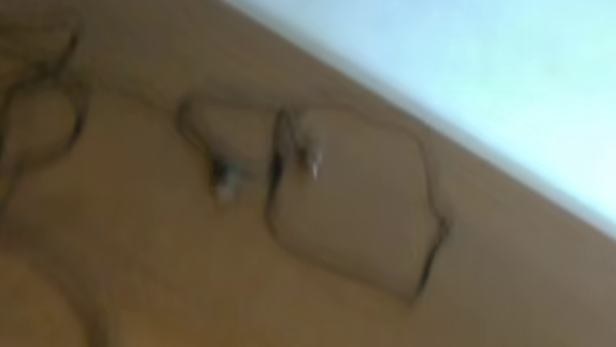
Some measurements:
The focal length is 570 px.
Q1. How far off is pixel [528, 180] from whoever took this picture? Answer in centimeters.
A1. Around 63.0 centimeters

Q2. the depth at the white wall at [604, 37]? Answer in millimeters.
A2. Around 572 millimeters

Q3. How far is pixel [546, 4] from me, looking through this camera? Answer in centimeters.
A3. Around 57.5 centimeters

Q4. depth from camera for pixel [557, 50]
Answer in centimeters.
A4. Around 59.2 centimeters

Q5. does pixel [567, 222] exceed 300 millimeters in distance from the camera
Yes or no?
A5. Yes

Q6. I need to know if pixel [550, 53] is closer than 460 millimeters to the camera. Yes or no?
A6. No

